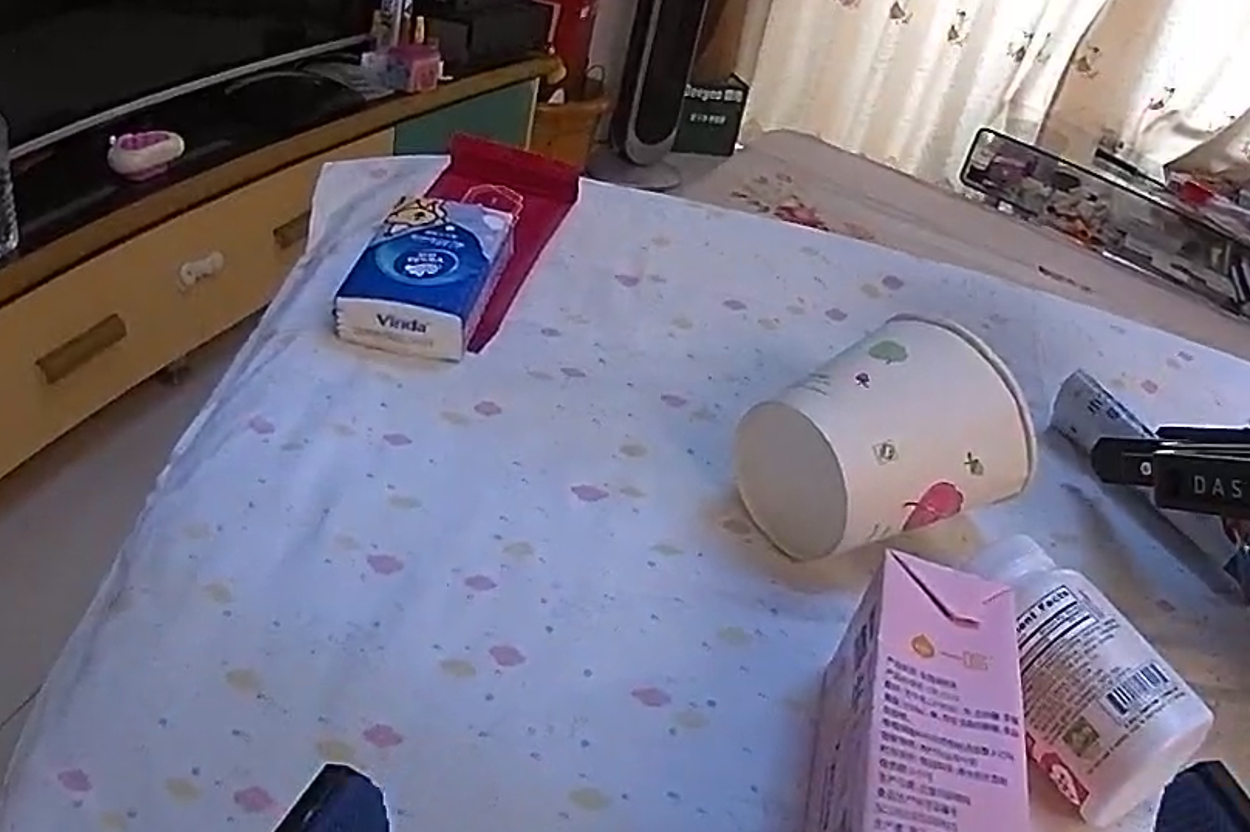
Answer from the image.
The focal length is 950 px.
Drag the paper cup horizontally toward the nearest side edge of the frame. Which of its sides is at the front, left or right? right
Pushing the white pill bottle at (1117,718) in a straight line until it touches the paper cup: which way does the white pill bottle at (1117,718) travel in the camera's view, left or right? left
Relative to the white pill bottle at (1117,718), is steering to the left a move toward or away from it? away from
